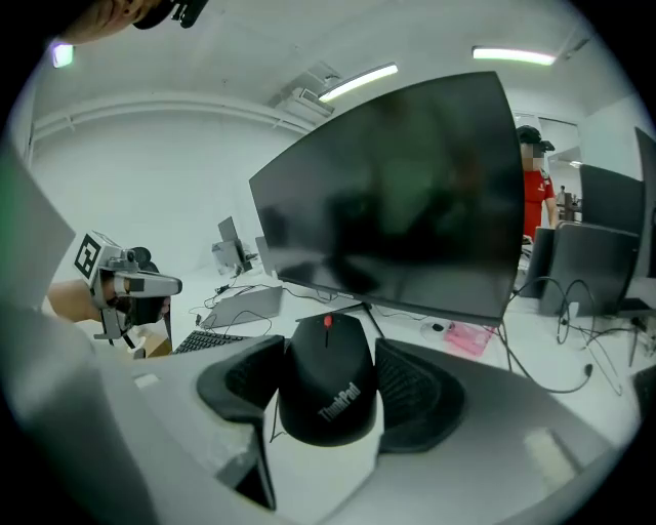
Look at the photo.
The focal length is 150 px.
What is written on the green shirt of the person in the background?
The shirt of the person in the background is red, not green, and no writing on it can be made out.

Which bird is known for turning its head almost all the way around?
The owl

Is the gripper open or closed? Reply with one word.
Closed

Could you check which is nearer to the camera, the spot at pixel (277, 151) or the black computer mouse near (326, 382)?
the black computer mouse near (326, 382)

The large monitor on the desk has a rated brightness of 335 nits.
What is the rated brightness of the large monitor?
The large monitor is rated at 335 nits.

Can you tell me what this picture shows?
A black ThinkPad mouse is held between two black gripper fingers above a white desk, with a large monitor, a laptop, cables and another hand-held device behind it, and a person in the background.

